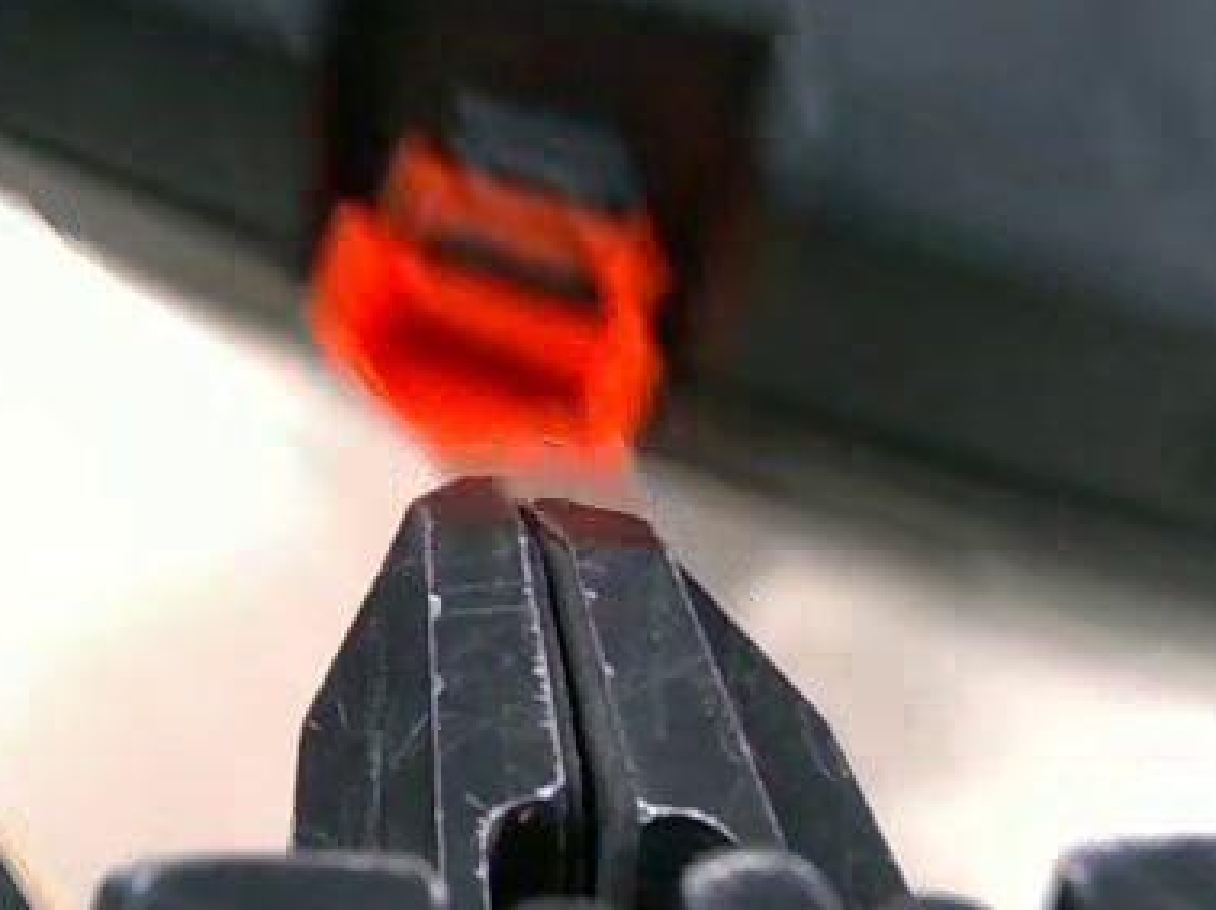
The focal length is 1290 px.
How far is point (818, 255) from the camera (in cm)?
10.2
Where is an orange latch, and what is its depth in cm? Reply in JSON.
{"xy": [487, 303], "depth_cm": 11.3}
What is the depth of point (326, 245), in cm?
12.5
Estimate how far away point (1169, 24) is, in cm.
10.5
